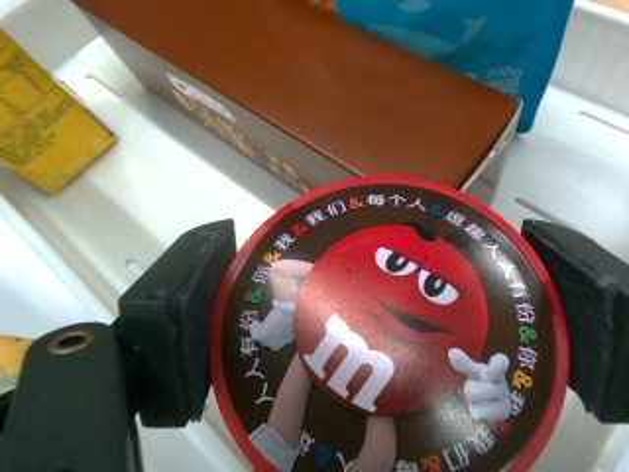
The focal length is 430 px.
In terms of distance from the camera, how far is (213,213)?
194 mm

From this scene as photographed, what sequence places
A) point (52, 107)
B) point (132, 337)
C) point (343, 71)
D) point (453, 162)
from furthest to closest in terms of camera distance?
point (52, 107), point (343, 71), point (453, 162), point (132, 337)

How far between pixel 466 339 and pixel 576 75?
6.34 inches

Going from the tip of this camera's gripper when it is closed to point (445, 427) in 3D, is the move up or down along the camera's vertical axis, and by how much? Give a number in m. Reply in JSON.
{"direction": "down", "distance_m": 0.024}

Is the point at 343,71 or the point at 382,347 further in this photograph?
the point at 343,71

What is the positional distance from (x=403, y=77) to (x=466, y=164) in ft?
0.124

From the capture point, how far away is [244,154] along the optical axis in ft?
0.641

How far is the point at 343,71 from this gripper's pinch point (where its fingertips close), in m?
0.070

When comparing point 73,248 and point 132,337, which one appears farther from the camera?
point 73,248

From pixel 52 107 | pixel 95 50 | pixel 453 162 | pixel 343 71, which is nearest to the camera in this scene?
pixel 453 162

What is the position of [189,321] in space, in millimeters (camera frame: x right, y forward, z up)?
(-21, 74, -14)

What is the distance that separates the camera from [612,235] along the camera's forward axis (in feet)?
0.497

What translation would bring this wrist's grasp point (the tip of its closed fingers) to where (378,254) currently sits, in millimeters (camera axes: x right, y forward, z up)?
(-6, -27, 5)

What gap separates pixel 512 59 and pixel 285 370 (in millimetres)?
131

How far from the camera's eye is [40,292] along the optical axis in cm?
19.8

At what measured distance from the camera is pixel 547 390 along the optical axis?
0.070 metres

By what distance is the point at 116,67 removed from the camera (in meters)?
0.252

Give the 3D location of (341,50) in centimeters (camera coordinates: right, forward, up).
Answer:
(0.9, 14.5, 6.3)

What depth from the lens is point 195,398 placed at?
7.7cm

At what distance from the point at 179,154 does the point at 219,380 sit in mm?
157

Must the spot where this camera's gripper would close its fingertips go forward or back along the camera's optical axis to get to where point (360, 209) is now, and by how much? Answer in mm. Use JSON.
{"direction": "back", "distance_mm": 23}

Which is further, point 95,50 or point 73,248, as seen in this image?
point 95,50

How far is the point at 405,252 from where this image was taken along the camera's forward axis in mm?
83

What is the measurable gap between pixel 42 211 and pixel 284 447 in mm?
197

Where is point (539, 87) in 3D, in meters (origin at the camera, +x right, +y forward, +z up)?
(0.084, 0.151, 0.055)

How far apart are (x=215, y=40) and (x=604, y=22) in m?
0.149

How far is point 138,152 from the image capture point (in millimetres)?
220
